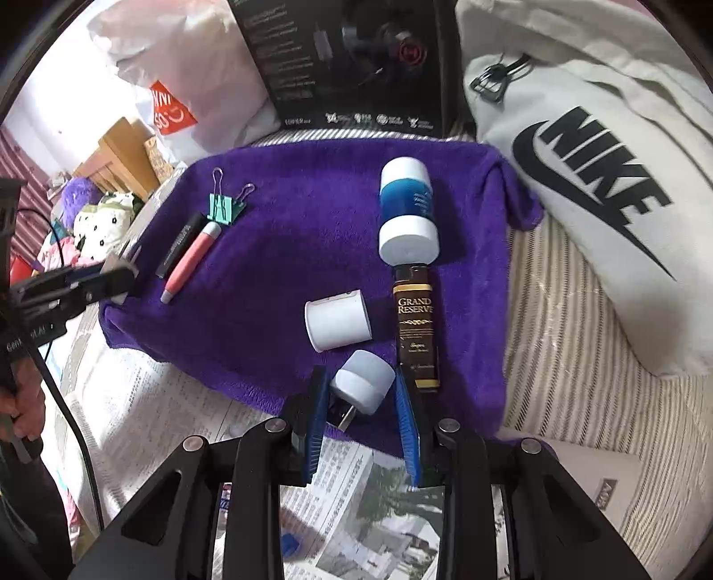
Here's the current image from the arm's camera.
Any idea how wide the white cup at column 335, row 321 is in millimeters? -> 33 mm.
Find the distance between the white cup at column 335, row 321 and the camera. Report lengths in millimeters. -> 142 mm.
